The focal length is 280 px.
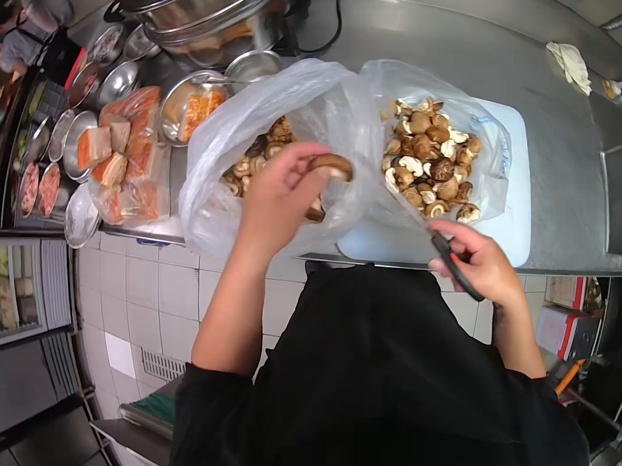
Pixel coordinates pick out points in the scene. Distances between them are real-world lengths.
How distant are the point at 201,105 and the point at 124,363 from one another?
2114 millimetres

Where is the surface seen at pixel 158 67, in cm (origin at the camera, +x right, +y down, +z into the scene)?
(-46.6, -48.3, 62.8)

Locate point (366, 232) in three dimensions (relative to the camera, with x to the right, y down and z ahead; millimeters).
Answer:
(92, 0, 455)

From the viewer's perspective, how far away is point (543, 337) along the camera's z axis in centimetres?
115.3

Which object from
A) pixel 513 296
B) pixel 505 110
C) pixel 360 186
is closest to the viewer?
pixel 513 296

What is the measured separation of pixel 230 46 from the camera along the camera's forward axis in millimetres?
453

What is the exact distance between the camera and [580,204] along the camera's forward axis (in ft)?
1.437

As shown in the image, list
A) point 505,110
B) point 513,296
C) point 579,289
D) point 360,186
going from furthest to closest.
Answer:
point 579,289 → point 505,110 → point 360,186 → point 513,296

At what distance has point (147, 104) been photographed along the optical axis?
1.537ft

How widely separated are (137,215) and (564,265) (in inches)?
37.25

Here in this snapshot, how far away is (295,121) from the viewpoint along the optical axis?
13.53 inches

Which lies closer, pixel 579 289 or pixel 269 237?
pixel 269 237

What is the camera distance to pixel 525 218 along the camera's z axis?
0.435 m

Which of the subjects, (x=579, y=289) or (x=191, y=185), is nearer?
(x=191, y=185)

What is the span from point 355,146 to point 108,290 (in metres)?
2.112

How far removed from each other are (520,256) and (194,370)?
0.608 metres

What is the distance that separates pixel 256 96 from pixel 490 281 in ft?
1.152

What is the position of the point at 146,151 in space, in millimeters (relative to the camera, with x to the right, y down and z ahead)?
(-320, -154, 452)

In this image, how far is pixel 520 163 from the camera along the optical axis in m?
0.431

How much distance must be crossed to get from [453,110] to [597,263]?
569 mm

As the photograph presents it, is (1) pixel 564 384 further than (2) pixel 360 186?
Yes

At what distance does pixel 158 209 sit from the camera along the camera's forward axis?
0.509 m

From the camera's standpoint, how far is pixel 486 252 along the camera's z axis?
0.923ft
